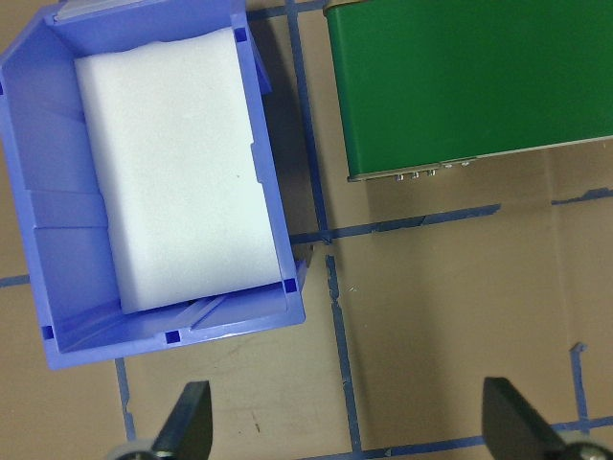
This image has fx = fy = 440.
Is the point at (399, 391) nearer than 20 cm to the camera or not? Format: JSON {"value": false}
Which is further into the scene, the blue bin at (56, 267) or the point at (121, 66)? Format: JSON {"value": "point at (121, 66)"}
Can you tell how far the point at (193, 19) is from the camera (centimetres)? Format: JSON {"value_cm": 42.1}
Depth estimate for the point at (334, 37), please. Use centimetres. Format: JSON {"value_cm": 39.7}
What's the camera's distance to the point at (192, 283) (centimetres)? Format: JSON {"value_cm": 43.3}
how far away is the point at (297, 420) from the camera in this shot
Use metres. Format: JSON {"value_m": 0.474}
